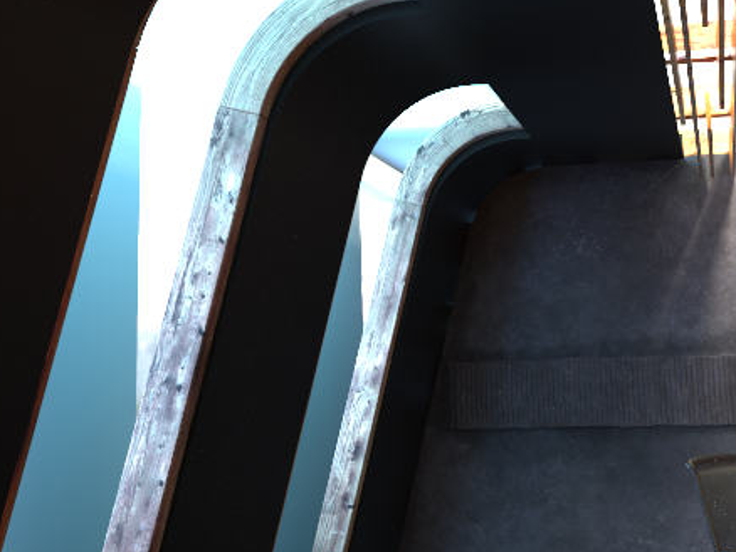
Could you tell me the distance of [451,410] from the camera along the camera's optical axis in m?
10.5

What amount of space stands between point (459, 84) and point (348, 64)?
1.17m

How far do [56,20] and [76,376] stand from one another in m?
3.25

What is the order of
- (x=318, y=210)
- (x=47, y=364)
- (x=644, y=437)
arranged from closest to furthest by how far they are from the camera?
(x=47, y=364) → (x=318, y=210) → (x=644, y=437)

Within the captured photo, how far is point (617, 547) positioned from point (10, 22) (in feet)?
24.3

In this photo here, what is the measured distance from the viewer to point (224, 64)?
29.8ft

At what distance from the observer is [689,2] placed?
7.80 meters

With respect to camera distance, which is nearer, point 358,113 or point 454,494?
point 358,113

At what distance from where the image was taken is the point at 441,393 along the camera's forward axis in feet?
34.6

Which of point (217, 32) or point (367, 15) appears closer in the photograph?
point (367, 15)

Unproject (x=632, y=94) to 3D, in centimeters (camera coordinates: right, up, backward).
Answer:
(137, 93, -761)

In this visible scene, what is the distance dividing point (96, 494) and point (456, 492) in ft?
12.6

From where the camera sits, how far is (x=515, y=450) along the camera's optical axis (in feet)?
34.2

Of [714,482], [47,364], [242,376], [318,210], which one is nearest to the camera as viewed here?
[47,364]

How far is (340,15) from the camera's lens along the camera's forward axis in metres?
5.75

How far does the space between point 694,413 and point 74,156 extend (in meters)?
6.73

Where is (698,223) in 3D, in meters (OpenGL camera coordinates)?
(2.26, 0.36, -10.21)

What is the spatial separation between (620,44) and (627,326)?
13.6 ft

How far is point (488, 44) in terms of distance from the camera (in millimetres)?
6342

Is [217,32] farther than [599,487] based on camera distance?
No

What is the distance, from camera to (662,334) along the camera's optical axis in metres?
10.2

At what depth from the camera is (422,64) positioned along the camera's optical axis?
21.9 feet

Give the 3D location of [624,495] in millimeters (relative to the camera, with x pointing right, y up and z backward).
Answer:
(1701, -1427, -10231)
